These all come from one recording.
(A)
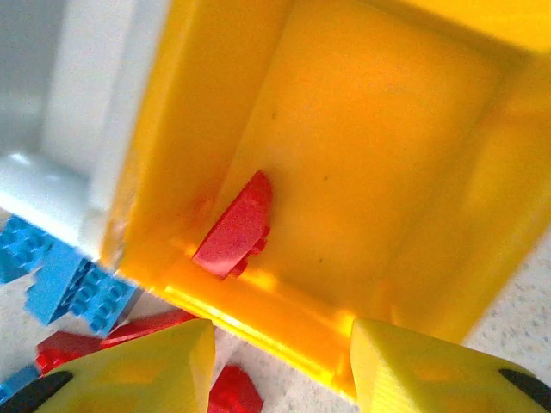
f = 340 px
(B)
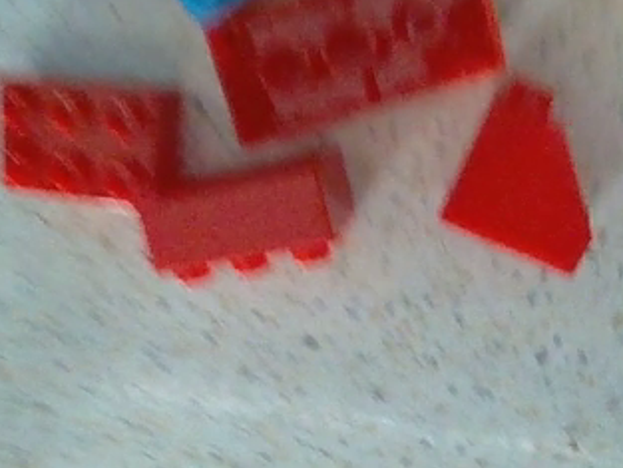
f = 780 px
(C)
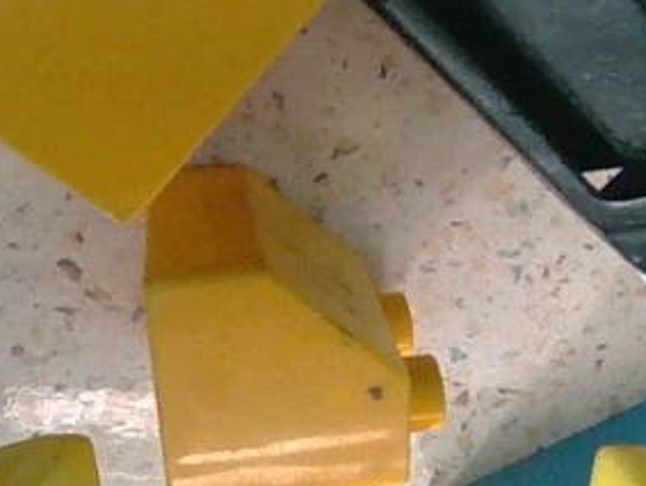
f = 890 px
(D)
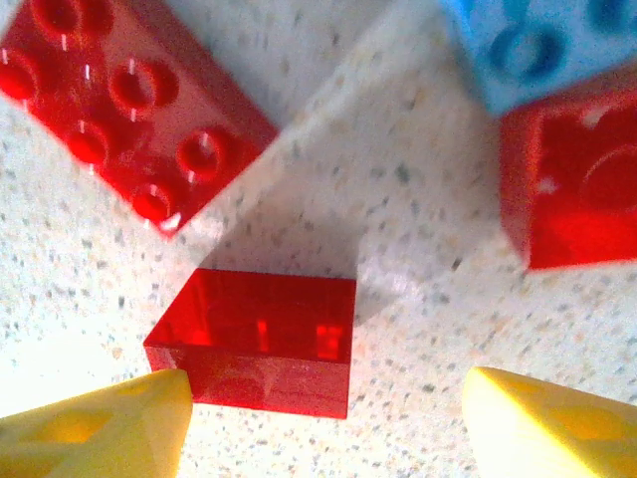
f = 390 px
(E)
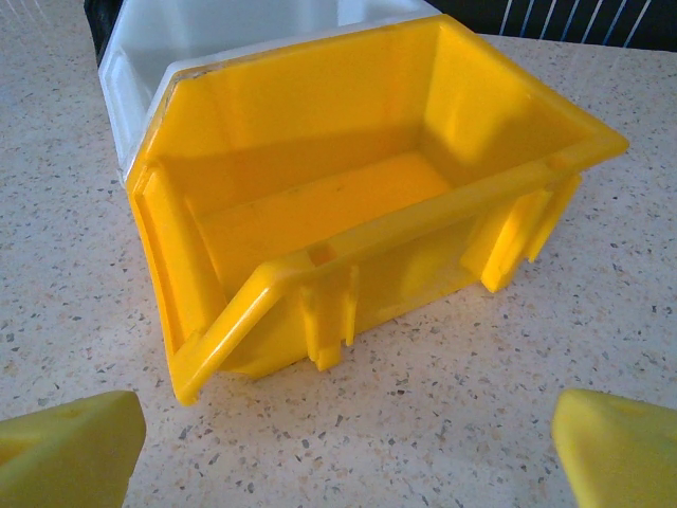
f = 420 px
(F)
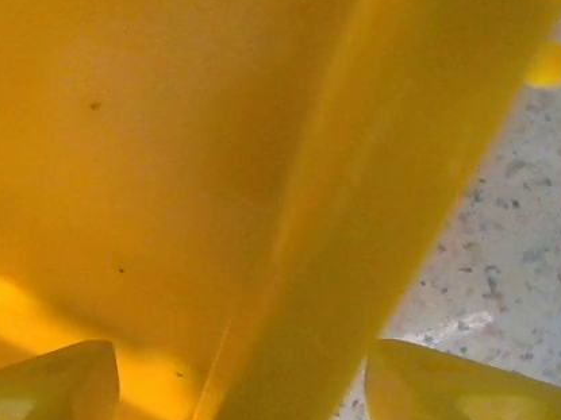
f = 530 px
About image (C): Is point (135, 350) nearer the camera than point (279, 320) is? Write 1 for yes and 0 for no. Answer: 0
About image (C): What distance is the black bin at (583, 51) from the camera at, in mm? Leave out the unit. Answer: 80
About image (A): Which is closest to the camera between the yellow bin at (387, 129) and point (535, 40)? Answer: point (535, 40)
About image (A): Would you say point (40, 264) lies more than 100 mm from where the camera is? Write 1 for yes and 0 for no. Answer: 1
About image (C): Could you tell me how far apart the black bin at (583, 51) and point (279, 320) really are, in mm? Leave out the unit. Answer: 42
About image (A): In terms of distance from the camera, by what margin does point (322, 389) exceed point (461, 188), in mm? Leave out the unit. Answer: 72
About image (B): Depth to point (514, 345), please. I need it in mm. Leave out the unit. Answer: 213
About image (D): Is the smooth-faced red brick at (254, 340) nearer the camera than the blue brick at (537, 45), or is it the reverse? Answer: blue brick
